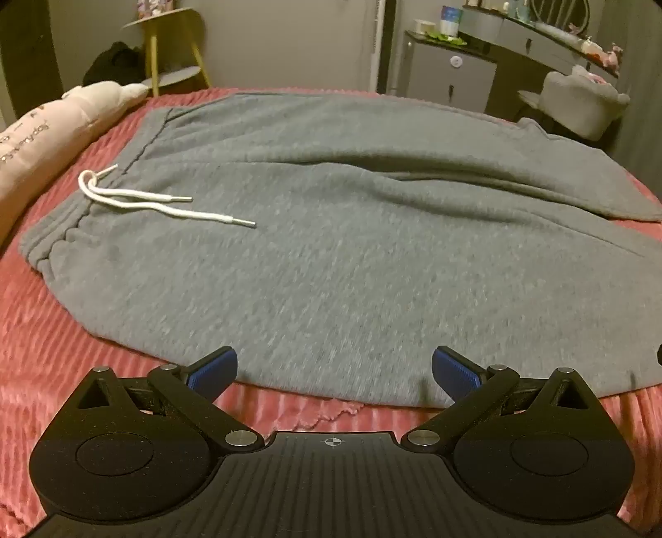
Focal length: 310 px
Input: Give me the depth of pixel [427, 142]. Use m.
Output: Depth: 0.302 meters.
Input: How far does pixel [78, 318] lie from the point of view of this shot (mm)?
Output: Depth: 181 millimeters.
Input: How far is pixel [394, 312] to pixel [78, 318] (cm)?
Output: Best guess: 24.4 centimeters.
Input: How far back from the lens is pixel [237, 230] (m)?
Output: Roughly 0.241 meters from the viewpoint.
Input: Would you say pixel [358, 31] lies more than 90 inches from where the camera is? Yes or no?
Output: no
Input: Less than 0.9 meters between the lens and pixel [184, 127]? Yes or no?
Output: yes
